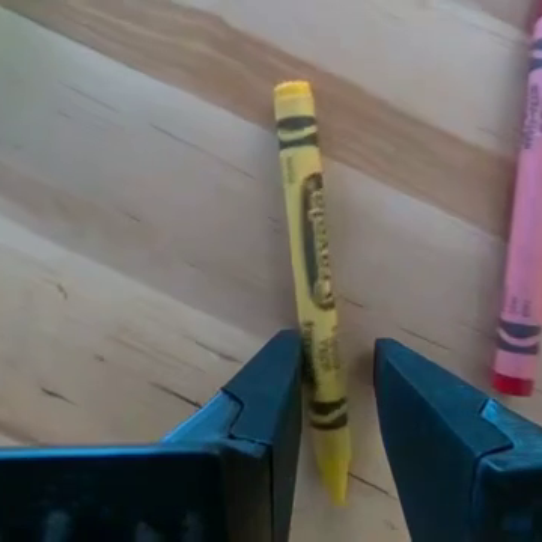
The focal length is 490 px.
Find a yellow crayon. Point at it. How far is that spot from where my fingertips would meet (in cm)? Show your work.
Where the fingertips would meet: pixel (348, 355), depth ≈ 10.9 cm
Yellow crayon: pixel (312, 286), depth ≈ 10.6 cm
Forward = object depth − fingertip depth = 10.6 − 10.9 = -0.3 cm
Right of the fingertips ≈ -0.8 cm
Down from the fingertips ≈ -1.5 cm
Total distance = √(forward² + right² + down²) = √((-0.3)² + (-0.8)² + (-1.5)²) = 1.7 cm
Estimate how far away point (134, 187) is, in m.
0.11
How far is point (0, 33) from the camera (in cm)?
11.1
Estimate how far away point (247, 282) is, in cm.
11.2
